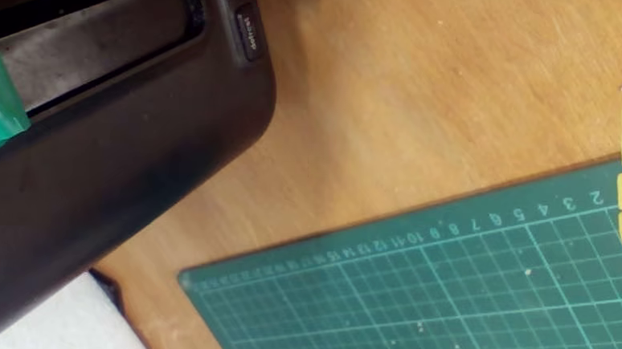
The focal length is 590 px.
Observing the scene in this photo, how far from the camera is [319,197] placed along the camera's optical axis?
43.0 centimetres

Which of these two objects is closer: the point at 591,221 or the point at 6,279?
the point at 6,279

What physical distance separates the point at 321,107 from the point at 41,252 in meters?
0.209

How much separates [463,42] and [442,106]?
0.127ft

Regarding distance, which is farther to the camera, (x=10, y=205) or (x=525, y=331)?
(x=525, y=331)

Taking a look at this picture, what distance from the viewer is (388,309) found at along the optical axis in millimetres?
442

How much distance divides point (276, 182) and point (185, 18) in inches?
6.94

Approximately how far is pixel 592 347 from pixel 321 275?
0.614ft

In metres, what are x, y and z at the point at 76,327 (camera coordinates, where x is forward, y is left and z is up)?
(0.604, 0.237, -0.156)

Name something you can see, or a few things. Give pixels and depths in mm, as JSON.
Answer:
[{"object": "toaster", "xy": [34, 199], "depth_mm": 230}, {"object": "green cutting mat", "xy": [517, 295], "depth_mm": 380}]

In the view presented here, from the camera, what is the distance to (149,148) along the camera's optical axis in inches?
10.87

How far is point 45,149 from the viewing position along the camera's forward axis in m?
0.230

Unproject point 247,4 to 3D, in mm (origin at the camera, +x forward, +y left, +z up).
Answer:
(332, 35, 94)

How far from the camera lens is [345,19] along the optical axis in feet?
1.178

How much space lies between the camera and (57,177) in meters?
0.236

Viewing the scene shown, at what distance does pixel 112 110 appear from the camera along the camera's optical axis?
0.255 metres

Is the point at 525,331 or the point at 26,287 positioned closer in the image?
the point at 26,287

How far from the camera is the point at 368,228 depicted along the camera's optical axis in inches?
16.46
